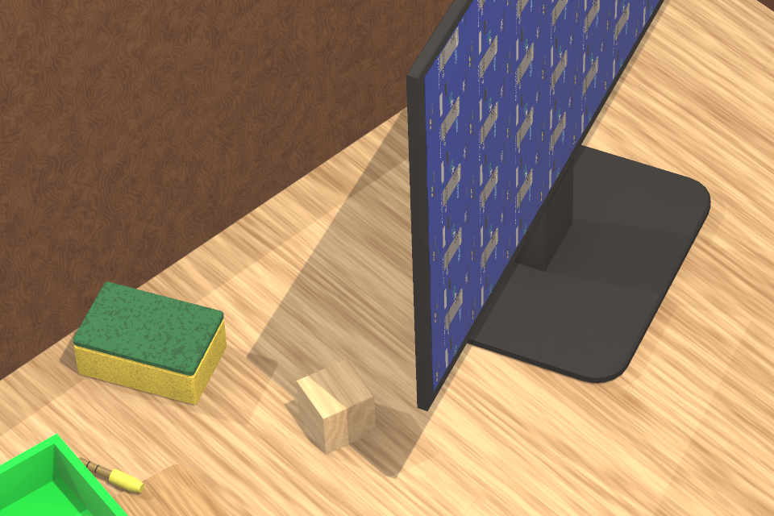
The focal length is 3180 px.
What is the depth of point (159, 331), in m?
2.352
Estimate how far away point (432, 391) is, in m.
2.199
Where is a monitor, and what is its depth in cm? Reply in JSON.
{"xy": [530, 194], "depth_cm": 228.1}
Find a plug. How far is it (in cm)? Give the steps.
Position in the image: (115, 476)
Edge pixels: (82, 462), (143, 489)
Size in pixels = √((143 − 82)² + (489 − 462)²) = 67 px
True size ≈ 5.1 cm
Depth = focal length × true size / size in pixels = 3180 × 5.1 / 67 = 242.1 cm
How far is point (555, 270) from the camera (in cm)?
242.2
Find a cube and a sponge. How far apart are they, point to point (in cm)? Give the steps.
Cube: at (336, 406), depth ≈ 229.6 cm
Sponge: at (150, 343), depth ≈ 234.5 cm
Difference across the image ≈ 14.5 cm
Depth difference = 234.5 − 229.6 = 4.9 cm
Distance = √(difference across the image² + depth difference²) = √(14.5² + 4.9²) = 15.3 cm
